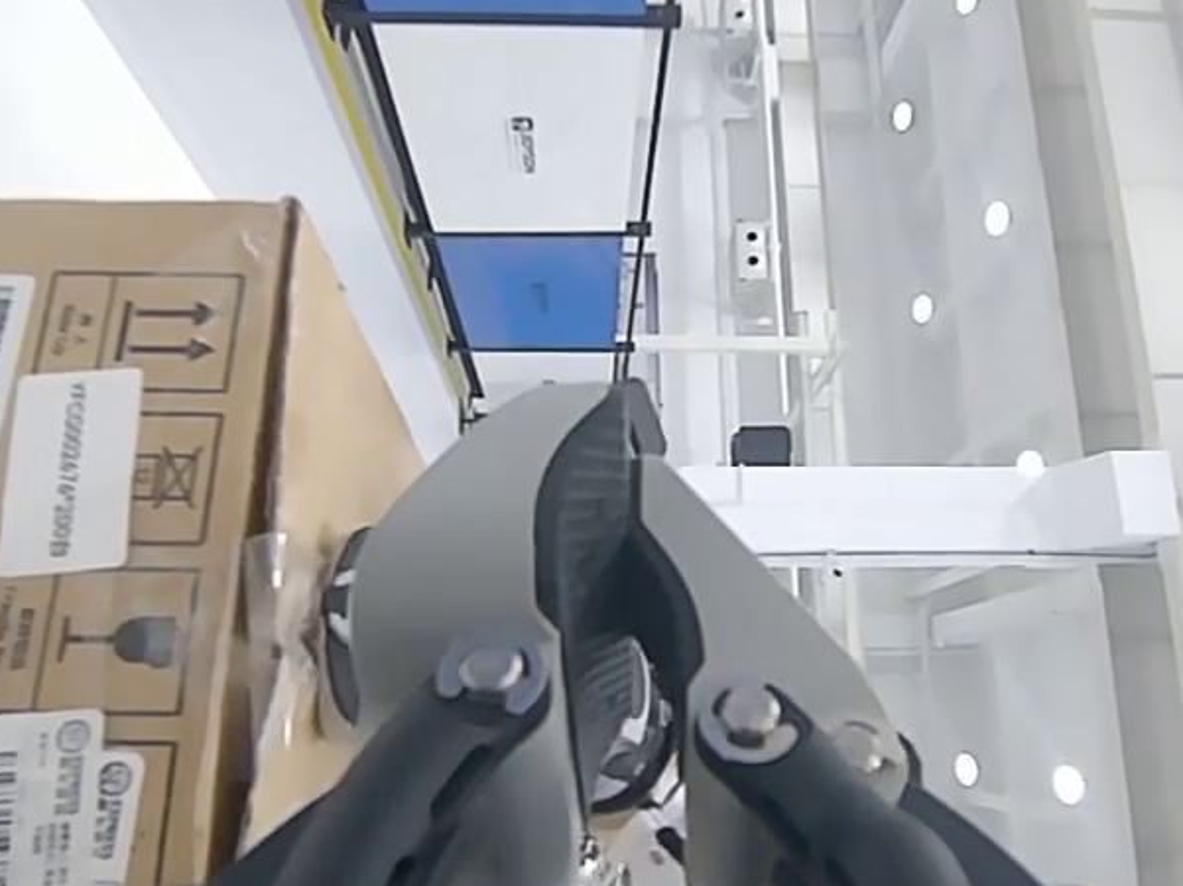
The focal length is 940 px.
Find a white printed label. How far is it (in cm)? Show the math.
Location: (71, 455)
Opposite edges: (59, 572), (80, 372)
Size in the image = sqrt((80 - 59)**2 + (572 - 372)**2) = 201 px
Actual size ~ 4.7 cm
Depth = focal length * actual size / size in the image = 940 * 4.7 / 201 = 22.0 cm
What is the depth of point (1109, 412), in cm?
541.7
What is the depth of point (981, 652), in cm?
630.8
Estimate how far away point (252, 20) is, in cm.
243.5
